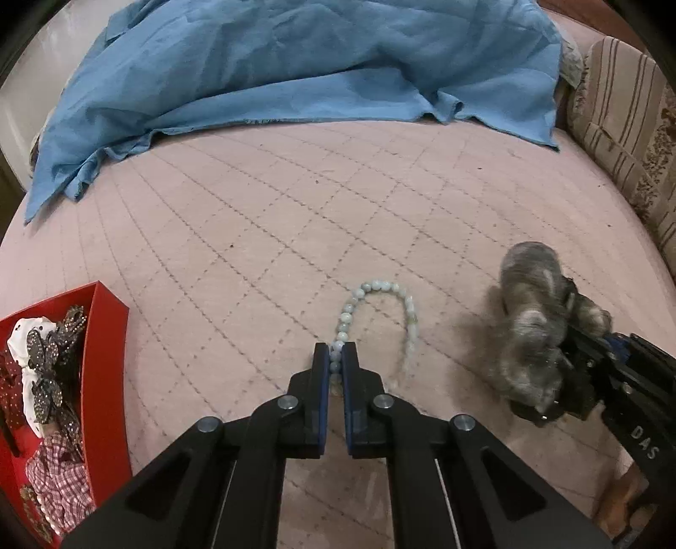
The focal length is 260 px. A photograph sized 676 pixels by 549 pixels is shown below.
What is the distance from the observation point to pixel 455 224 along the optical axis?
0.567 ft

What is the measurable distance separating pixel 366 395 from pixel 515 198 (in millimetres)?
225

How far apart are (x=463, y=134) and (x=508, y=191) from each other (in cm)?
11.0

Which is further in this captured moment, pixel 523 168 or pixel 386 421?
pixel 523 168

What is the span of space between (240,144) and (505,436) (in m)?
0.328

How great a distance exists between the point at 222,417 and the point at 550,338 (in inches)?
6.24

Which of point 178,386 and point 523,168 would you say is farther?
point 523,168

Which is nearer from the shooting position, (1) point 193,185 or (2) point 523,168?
(1) point 193,185

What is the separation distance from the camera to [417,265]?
0.154 metres

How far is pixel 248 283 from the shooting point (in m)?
0.148

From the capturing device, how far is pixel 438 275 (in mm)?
151

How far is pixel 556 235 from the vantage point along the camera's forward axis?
0.170 m

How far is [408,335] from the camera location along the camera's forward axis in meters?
0.132

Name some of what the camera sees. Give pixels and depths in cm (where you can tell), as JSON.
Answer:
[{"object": "pink quilted bed", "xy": [296, 220], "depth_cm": 17.3}, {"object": "crumpled blue cloth", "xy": [296, 63], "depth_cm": 23.8}, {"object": "red box", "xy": [102, 363]}, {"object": "pale green bead bracelet", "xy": [372, 313]}, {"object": "striped cushion", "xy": [621, 118]}]

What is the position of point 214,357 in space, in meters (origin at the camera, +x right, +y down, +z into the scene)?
(-0.065, 0.040, 0.125)

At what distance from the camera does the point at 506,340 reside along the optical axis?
97 mm

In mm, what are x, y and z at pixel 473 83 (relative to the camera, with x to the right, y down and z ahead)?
(220, -317, 276)

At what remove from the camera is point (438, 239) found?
0.165 metres
